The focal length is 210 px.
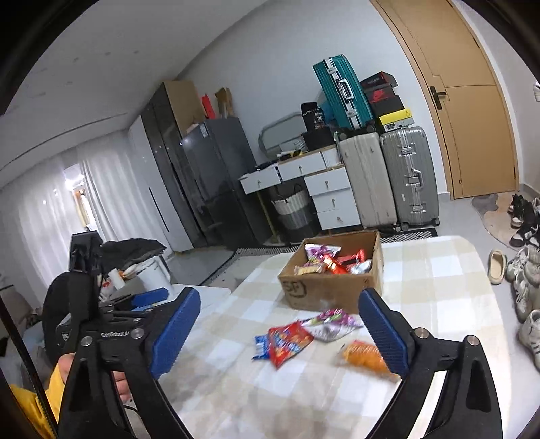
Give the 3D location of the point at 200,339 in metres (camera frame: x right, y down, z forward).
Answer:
(-0.211, 0.284, 0.476)

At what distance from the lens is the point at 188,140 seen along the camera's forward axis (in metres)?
2.108

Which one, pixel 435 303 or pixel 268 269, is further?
pixel 268 269

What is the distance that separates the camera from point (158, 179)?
275.0 cm

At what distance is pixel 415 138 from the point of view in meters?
1.113

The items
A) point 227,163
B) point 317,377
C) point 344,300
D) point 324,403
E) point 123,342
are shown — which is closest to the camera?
point 123,342

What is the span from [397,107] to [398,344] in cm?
175.6

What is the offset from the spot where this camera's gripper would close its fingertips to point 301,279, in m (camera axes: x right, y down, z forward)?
(0.045, 0.057, 0.284)

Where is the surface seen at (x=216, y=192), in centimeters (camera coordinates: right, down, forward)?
(-72.5, -47.5, 229.4)

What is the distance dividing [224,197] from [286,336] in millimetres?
2108

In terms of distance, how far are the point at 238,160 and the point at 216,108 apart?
33.90 inches

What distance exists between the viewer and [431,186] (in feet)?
3.915

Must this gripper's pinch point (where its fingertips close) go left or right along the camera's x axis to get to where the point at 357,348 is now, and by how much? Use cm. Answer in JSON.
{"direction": "right", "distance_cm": 12.4}

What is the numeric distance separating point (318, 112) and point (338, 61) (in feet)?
1.632

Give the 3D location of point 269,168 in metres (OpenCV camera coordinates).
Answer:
(-0.082, -0.587, 1.812)

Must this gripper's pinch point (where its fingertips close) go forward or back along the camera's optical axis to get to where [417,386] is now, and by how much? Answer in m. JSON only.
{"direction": "back", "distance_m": 0.089}

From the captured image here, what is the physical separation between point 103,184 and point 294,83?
3.202m

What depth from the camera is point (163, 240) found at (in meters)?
3.301

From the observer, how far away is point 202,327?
1.727 ft

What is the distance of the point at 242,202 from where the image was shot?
2189 millimetres

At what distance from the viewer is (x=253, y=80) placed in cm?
189.4

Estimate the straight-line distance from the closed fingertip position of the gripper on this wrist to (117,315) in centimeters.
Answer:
15.4

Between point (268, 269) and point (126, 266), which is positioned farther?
point (126, 266)

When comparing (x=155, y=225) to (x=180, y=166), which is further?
(x=155, y=225)

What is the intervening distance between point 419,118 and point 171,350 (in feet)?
7.235

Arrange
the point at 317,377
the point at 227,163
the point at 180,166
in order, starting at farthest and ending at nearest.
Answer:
the point at 180,166 > the point at 227,163 > the point at 317,377

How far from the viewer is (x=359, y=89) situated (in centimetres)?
121.2
